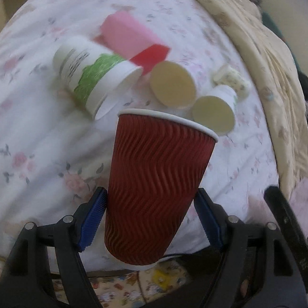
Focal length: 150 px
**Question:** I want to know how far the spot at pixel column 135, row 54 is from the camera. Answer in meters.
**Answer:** 0.127 meters.

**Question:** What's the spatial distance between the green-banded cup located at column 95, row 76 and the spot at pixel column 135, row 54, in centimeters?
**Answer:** 5.6 centimeters.

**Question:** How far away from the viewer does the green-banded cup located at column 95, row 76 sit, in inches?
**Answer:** 4.0 inches.

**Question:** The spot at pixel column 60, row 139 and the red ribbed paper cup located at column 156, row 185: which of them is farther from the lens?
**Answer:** The spot at pixel column 60, row 139.

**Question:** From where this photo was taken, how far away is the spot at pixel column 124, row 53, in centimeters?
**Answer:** 13.1 centimeters.

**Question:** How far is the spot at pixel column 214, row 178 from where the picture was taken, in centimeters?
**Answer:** 23.8 centimeters.

